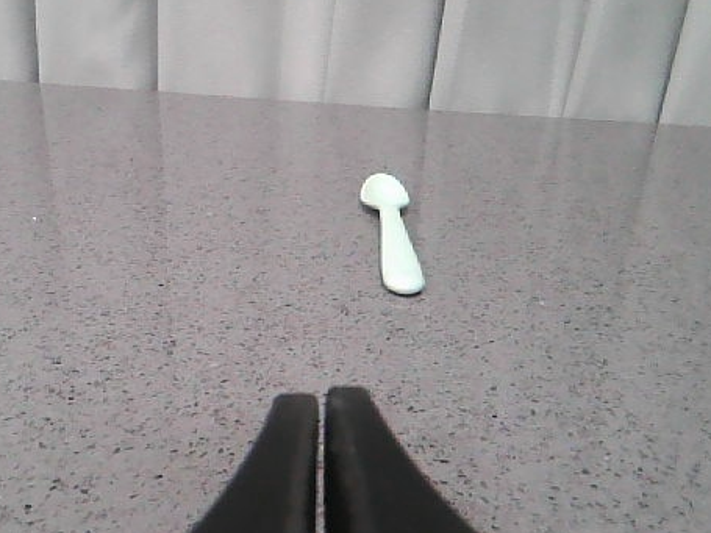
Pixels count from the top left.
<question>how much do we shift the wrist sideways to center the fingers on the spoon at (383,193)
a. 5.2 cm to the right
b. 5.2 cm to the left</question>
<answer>a. 5.2 cm to the right</answer>
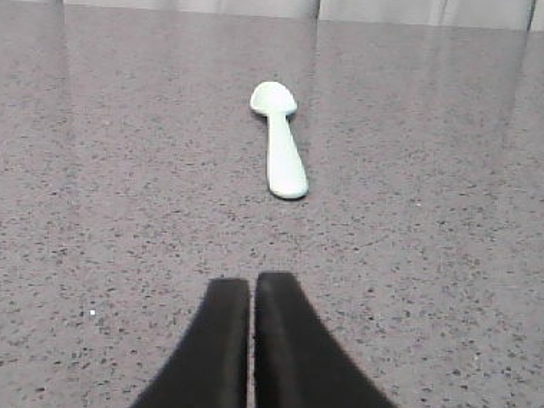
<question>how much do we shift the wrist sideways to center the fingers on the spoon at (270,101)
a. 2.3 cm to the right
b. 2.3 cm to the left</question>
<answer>a. 2.3 cm to the right</answer>
